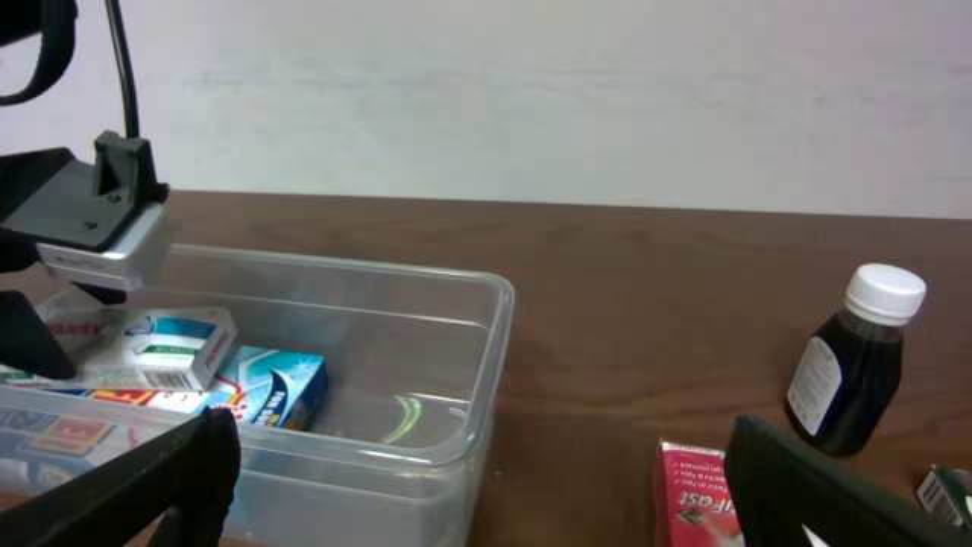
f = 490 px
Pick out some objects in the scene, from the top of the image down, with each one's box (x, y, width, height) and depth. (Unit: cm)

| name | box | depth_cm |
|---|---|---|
| clear plastic container | [0, 246, 513, 301] | 28.1 |
| dark bottle | [785, 264, 141, 192] | 26.4 |
| white box | [0, 293, 237, 97] | 28.5 |
| blue box | [74, 346, 254, 84] | 29.7 |
| red box | [655, 439, 89, 108] | 22.8 |

